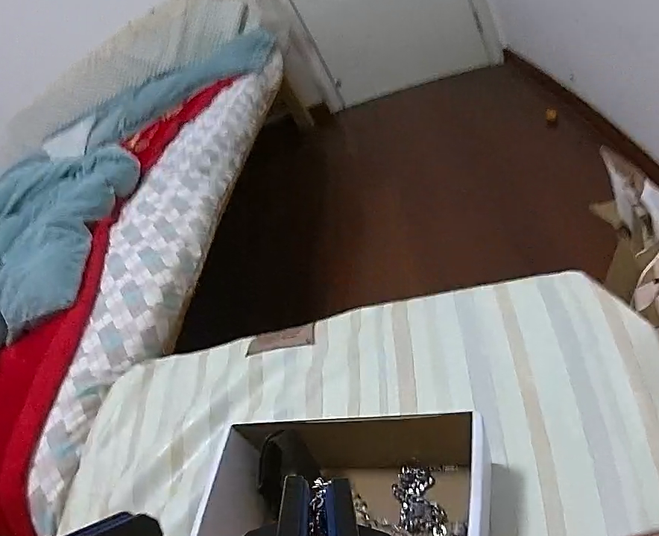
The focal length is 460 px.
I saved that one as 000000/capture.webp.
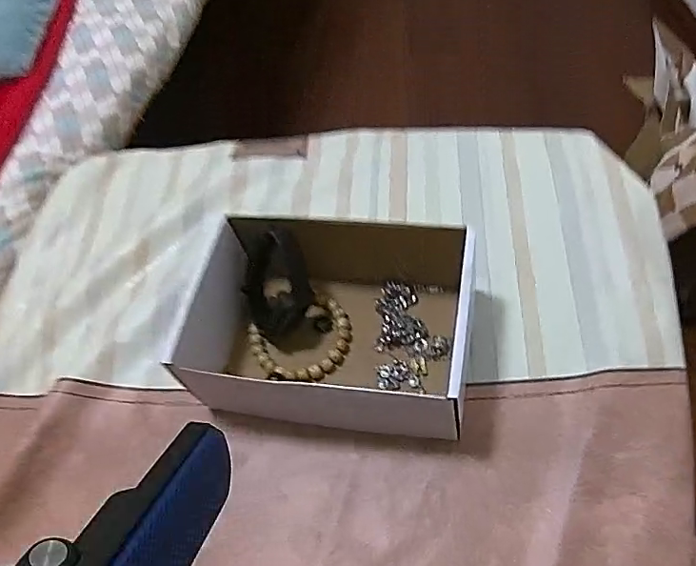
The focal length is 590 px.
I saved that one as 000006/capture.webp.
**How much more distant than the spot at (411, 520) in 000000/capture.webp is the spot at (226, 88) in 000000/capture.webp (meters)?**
1.234

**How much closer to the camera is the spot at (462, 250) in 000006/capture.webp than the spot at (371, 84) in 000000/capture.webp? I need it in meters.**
1.842

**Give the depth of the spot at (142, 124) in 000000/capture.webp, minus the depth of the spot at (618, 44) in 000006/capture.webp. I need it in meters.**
0.458

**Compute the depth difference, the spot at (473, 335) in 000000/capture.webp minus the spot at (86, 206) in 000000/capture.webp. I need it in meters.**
-0.445

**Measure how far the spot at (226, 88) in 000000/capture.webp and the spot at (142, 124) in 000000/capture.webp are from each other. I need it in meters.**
0.472

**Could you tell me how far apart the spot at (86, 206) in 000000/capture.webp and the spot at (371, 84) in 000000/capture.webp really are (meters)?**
1.765

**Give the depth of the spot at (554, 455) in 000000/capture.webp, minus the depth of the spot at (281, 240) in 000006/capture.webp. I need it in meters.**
-0.125

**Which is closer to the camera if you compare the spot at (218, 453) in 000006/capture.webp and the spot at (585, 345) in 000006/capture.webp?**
spot at (218, 453) in 000006/capture.webp

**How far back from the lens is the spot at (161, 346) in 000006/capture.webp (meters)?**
0.446

